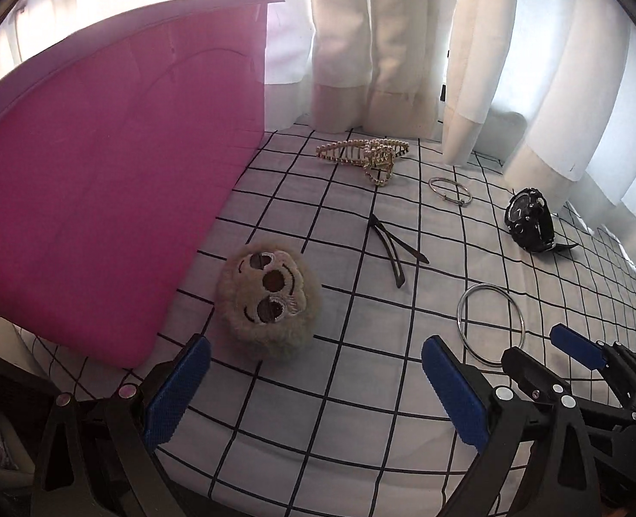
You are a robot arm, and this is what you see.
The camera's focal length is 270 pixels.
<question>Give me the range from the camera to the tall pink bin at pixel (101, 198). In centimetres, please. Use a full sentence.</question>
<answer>The tall pink bin at pixel (101, 198) appears at a camera distance of 8.6 cm.</answer>
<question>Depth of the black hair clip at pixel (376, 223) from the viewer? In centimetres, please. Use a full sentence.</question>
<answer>The black hair clip at pixel (376, 223) lies at roughly 22.8 cm from the camera.</answer>
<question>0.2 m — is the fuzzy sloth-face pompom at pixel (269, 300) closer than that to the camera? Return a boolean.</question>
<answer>True</answer>
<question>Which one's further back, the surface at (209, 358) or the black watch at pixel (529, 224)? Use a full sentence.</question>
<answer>Comparing the black watch at pixel (529, 224) and the surface at (209, 358), the more distant object is the black watch at pixel (529, 224).</answer>
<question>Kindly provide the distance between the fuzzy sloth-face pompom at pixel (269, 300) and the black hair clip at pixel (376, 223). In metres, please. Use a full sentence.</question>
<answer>Measured in 3D, the distance from the fuzzy sloth-face pompom at pixel (269, 300) to the black hair clip at pixel (376, 223) is 0.127 m.</answer>
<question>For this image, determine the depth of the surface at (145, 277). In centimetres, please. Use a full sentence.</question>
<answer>Looking through the camera, the surface at (145, 277) is about 13.8 cm away.</answer>
